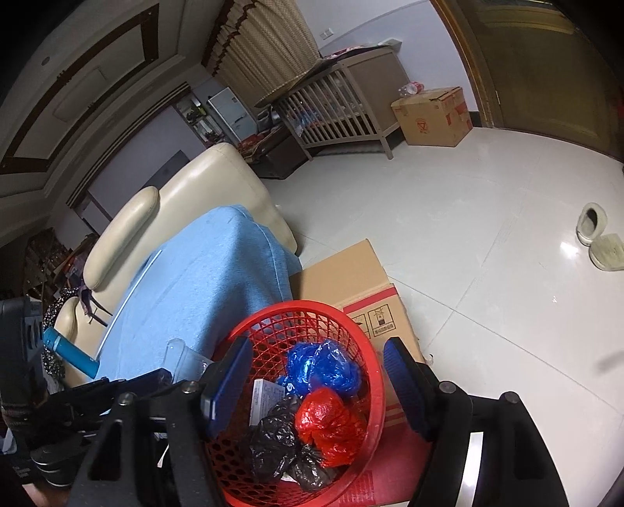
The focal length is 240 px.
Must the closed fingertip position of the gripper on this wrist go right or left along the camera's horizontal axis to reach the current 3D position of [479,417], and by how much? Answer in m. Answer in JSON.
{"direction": "right", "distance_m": 0.060}

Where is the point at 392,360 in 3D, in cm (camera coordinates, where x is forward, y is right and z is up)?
(11.0, 3.8, -4.3)

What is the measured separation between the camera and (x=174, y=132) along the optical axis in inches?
135.35

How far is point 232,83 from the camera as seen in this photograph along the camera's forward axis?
3.110 meters

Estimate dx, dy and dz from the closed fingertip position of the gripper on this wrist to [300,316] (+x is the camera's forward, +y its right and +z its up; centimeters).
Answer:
(15.0, -1.8, -1.3)

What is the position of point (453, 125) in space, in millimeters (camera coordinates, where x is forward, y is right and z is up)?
(1228, 961, 1036)

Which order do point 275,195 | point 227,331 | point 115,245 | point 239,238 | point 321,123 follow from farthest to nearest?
1. point 275,195
2. point 321,123
3. point 115,245
4. point 239,238
5. point 227,331

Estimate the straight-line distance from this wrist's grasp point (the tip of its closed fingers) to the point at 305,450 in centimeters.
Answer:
14.0

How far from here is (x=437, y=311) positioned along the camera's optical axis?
747 millimetres

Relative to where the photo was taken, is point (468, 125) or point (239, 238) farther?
point (468, 125)

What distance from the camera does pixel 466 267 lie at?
77.9cm

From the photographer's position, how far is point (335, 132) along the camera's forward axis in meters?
1.867

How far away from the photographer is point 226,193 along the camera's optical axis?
89.1cm

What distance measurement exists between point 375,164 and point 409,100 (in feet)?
1.968

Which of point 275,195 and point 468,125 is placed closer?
point 468,125

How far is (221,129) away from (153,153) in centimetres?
144.2

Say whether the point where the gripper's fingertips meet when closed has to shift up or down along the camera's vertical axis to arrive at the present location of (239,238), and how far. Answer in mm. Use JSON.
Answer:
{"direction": "up", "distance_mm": 97}

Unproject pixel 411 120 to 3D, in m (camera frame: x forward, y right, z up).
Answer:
(1.386, 0.700, 1.122)

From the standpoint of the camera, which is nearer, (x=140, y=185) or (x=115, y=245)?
(x=115, y=245)

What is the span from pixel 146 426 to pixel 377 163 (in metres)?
1.938

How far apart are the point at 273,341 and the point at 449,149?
1.710 meters

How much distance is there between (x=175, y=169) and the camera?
367.9 cm

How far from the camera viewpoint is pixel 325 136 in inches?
79.14

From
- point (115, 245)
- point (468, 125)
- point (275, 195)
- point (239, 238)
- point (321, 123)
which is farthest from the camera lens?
point (275, 195)

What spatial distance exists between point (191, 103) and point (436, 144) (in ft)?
14.978

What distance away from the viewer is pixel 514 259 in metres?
0.665

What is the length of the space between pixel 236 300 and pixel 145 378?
0.177 m
